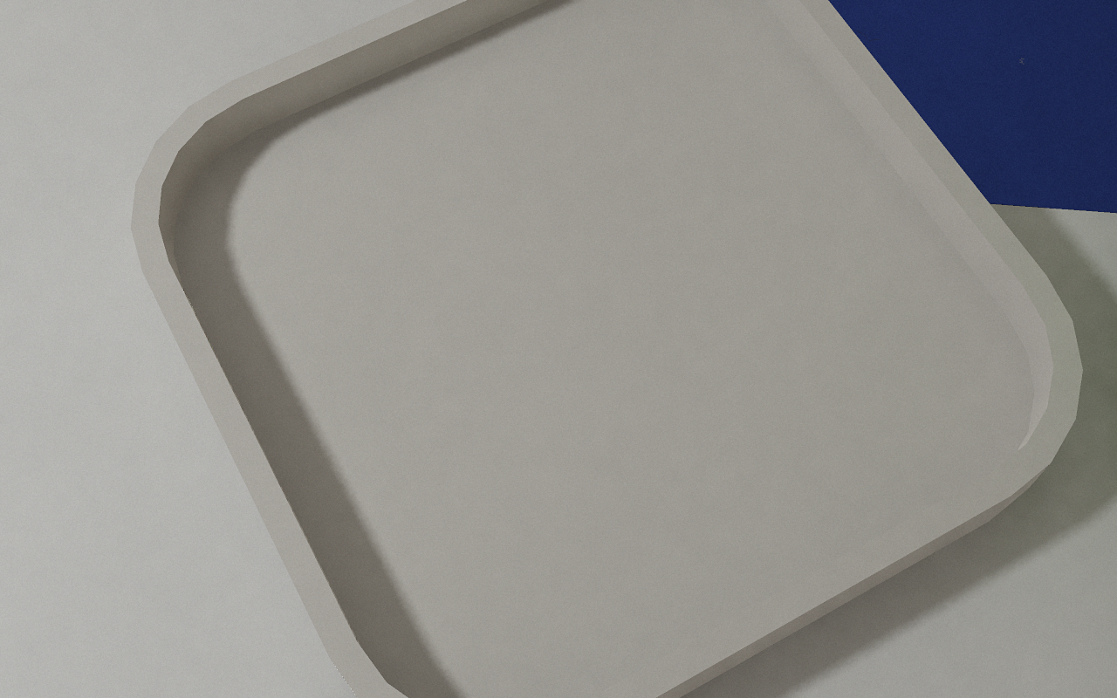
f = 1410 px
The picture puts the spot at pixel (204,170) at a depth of 33 cm.
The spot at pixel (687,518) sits 30 cm from the camera.
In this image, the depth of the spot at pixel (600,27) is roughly 35 cm.
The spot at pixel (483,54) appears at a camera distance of 35 cm.
